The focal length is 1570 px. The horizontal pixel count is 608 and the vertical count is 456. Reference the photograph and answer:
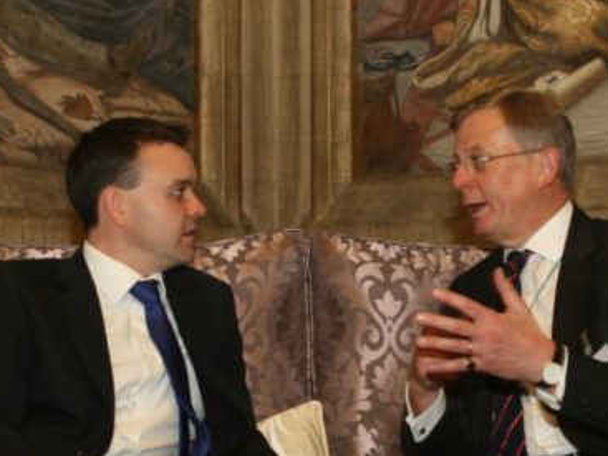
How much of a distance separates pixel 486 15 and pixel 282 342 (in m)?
1.79

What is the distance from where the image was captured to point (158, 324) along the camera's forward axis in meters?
3.47

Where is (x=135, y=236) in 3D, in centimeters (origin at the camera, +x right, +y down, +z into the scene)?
(-38, 2, 351)

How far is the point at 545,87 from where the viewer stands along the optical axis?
5044 mm

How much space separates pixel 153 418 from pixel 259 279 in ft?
1.97

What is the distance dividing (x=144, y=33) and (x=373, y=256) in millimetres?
1773

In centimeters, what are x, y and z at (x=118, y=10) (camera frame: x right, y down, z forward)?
(-61, -71, 526)

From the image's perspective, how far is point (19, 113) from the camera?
4986 mm

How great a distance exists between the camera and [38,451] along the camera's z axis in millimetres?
3210

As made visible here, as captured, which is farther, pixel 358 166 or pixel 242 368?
pixel 358 166

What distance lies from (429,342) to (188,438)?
704 millimetres

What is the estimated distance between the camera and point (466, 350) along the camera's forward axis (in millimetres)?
3028

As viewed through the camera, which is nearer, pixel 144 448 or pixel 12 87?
pixel 144 448

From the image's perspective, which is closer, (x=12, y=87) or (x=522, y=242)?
(x=522, y=242)

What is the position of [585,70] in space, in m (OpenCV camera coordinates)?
(0.89, -0.50, 4.98)

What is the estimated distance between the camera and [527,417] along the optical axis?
11.0ft

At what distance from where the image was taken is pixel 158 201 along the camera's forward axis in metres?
3.49

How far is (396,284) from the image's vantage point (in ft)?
12.6

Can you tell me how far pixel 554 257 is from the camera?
3485mm

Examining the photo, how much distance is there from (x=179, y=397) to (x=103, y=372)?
189 millimetres

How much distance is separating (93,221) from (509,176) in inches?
37.4
